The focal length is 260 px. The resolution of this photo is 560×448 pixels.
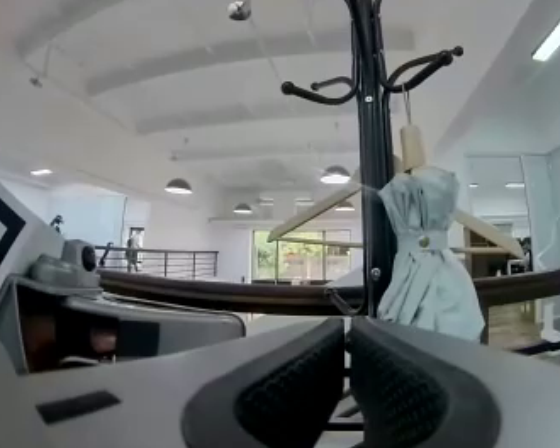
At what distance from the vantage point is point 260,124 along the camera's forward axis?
4.458 metres

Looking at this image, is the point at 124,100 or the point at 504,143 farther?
the point at 124,100

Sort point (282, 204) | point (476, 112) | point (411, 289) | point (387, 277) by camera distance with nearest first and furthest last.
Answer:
point (411, 289)
point (387, 277)
point (476, 112)
point (282, 204)

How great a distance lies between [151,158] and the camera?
543.5 centimetres

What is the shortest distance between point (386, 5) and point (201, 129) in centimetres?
376.5

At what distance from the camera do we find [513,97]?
6.941 feet

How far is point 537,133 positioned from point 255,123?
4519 millimetres

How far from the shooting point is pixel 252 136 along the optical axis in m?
4.773

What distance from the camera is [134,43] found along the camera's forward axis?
9.388 ft

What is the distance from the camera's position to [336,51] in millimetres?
2842

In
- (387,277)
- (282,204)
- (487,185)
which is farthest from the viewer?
(282,204)

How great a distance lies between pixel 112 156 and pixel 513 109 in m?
6.924

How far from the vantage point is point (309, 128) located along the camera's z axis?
4.395 m

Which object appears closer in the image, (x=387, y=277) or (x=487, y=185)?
(x=387, y=277)

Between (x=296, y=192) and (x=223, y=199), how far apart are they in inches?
64.75

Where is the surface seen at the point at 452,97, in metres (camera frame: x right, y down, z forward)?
(1.410, -1.065, 1.666)

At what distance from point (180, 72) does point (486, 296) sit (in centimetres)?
425.8

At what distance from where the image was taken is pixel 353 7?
0.894 ft

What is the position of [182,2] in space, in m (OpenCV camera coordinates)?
(-1.210, -2.333, 2.241)

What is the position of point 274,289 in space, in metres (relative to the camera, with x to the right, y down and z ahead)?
(-0.019, 0.179, 0.712)

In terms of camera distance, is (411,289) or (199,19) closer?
(411,289)

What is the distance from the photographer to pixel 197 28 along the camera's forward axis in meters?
2.641

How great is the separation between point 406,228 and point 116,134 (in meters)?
6.106
